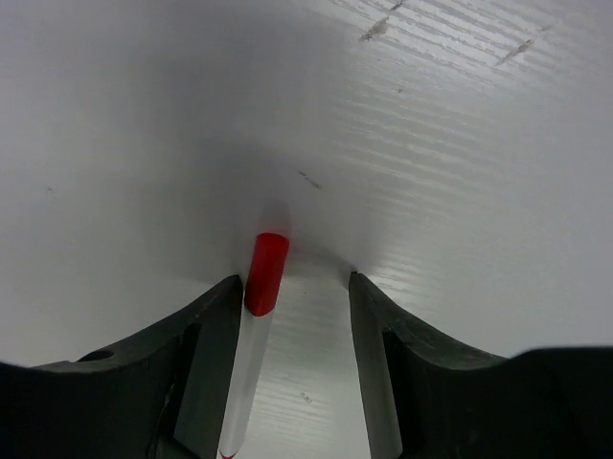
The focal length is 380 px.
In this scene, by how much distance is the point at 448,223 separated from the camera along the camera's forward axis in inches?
5.61

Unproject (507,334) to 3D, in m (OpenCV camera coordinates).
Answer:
(0.088, 0.045, 0.167)

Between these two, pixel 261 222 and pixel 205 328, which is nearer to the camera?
pixel 205 328

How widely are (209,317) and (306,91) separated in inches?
2.99

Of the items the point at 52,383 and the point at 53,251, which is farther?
the point at 53,251

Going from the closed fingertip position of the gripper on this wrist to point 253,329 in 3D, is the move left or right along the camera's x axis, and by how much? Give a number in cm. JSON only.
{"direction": "left", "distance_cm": 1.8}

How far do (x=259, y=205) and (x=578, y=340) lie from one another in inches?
6.10

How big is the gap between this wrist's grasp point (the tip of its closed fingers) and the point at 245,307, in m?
0.024

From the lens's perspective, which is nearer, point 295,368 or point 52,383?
point 52,383

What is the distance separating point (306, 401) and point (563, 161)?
150 millimetres

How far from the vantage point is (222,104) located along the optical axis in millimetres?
123

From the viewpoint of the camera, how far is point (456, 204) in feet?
0.457

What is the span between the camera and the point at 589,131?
0.420 feet

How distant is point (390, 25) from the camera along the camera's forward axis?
114mm

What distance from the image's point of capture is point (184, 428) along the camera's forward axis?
7.9cm

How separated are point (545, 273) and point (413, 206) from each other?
0.213ft

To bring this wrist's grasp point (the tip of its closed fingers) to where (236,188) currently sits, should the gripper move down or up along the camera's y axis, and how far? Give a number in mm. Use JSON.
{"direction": "up", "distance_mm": 35}

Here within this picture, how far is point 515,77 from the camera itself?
0.120m

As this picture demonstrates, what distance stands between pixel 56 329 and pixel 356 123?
6.00 inches

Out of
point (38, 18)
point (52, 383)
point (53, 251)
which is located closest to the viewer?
point (52, 383)

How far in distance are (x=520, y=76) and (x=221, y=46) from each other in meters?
0.095

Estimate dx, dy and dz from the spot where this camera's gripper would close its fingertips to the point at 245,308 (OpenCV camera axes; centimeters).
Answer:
(-2.1, 1.2, 0.7)

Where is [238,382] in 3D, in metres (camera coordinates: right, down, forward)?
(-0.032, 0.070, 0.176)

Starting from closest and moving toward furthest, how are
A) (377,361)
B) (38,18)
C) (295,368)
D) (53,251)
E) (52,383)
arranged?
(52,383)
(377,361)
(38,18)
(53,251)
(295,368)

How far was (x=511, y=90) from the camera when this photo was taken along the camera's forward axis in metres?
0.122

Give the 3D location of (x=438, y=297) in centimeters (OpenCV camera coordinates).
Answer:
(5.4, 2.7, 15.7)

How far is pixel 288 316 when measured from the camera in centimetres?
16.1
